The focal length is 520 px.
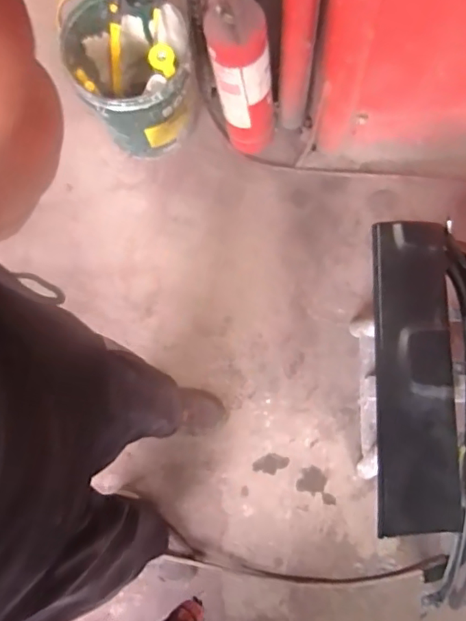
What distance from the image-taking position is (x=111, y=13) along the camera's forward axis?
1.312 m

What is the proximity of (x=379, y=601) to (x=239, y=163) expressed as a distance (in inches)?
45.73

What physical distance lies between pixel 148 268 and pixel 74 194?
0.317 m

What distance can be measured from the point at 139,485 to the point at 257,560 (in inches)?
13.27

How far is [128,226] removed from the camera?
147.1 cm

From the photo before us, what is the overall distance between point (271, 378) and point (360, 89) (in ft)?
2.364

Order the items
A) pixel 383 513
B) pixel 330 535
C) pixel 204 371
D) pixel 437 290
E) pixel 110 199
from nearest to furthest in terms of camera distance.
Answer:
pixel 383 513 → pixel 437 290 → pixel 330 535 → pixel 204 371 → pixel 110 199

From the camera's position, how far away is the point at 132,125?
1.332 metres

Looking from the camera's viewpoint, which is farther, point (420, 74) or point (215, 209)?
point (215, 209)

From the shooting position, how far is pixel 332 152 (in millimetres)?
1392

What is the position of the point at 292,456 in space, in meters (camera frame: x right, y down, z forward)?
(0.147, 0.362, 1.265)

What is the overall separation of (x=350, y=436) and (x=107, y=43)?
116.5 centimetres

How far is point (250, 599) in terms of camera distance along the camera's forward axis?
1.171 metres

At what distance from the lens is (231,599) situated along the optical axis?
1.175 meters

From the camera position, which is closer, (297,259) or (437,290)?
(437,290)

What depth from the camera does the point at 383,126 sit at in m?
1.308

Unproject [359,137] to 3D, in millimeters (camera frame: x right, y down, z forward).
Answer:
(326, -442, 1347)

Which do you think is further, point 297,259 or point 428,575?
point 297,259

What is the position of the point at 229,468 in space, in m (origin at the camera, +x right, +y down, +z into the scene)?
(-0.008, 0.393, 1.275)

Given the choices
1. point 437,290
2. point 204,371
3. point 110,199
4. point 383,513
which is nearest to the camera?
point 383,513

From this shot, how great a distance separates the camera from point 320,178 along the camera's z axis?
142.6cm

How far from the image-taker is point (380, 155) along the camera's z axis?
140.7 cm

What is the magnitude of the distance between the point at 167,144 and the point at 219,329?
0.525 m
